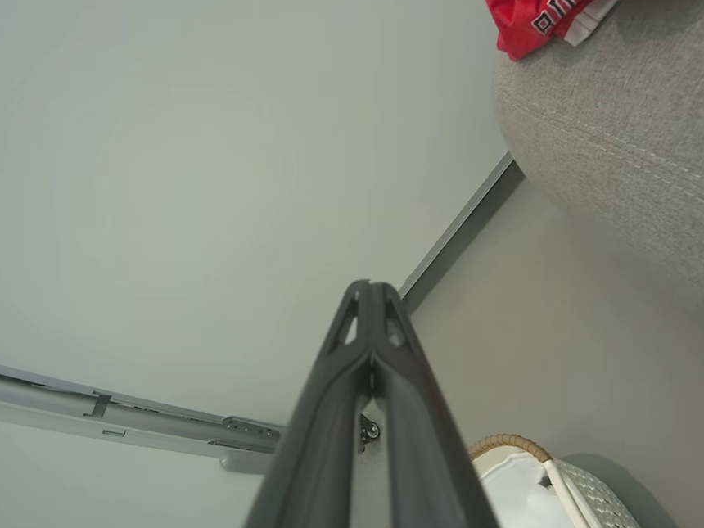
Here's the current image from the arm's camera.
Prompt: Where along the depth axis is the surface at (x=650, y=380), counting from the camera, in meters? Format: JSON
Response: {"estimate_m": 0.443}

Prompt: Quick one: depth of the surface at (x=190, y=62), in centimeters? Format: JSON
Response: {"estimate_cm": 52.7}

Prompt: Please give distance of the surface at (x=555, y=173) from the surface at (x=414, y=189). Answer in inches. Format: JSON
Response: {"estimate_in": 16.0}

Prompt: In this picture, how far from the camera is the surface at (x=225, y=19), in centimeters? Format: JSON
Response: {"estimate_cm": 50.9}

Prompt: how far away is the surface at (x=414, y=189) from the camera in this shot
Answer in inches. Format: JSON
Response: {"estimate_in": 27.0}

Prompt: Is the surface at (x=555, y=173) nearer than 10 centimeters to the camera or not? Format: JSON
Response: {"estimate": false}

